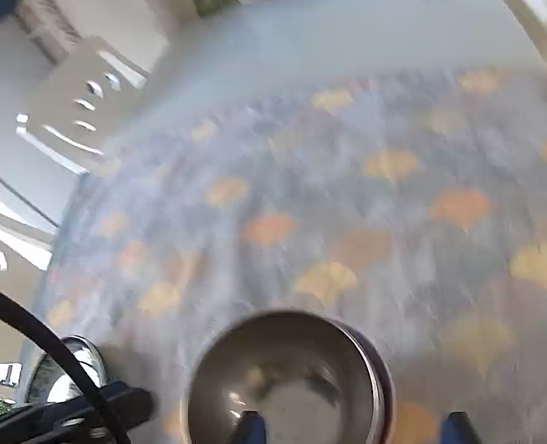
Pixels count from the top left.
pixel (272, 284) depth: 37.2 centimetres
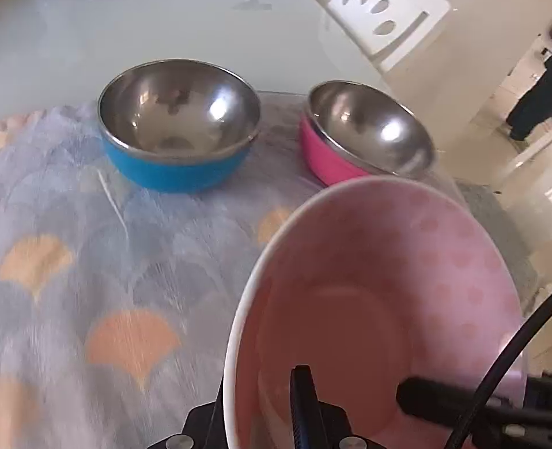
pixel (378, 109) depth: 31.6 centimetres
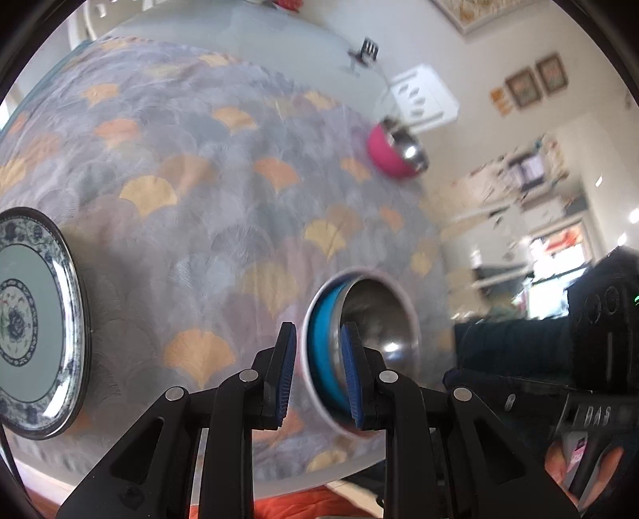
pixel (335, 253) depth: 28.2 centimetres
